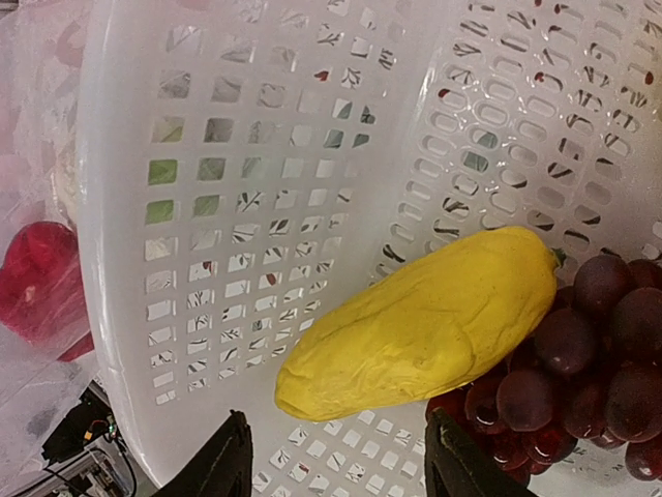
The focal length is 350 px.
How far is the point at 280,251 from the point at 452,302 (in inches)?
2.31

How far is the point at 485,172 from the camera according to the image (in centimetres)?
12.0

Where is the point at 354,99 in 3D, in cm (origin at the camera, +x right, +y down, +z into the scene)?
(0.7, -4.7, 10.7)

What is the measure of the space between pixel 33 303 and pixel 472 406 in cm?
20.1

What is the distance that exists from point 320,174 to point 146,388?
0.09 m

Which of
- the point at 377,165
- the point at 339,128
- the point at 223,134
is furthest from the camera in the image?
the point at 377,165

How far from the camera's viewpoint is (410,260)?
0.14m

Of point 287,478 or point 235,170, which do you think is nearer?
point 235,170

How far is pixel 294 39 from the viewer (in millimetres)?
80

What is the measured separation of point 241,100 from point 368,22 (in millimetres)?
48

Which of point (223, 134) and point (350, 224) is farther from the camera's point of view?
point (350, 224)

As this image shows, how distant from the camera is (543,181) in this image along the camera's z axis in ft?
0.36

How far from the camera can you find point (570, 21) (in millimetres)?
87

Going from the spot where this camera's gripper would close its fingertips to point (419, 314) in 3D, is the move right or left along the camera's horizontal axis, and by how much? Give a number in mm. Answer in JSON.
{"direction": "right", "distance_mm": 23}

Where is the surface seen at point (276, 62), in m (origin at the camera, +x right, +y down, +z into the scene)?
(-0.014, -0.046, 0.080)

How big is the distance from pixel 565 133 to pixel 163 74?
124mm

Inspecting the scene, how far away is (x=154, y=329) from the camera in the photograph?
0.304ft

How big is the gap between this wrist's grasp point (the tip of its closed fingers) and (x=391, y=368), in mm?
24

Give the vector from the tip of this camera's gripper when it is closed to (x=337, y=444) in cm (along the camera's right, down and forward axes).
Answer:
(0.1, 3.8, 5.0)

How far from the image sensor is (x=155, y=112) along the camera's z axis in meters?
0.07

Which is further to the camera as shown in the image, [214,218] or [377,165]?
[377,165]

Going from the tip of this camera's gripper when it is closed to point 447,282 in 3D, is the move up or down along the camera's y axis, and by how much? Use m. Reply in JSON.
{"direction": "up", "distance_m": 0.042}

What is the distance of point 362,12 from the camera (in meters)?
0.09

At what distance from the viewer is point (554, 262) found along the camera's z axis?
0.09 m

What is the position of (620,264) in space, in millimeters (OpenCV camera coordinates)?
(85, 5, 80)

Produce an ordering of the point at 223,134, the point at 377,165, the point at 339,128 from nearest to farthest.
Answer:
the point at 223,134, the point at 339,128, the point at 377,165
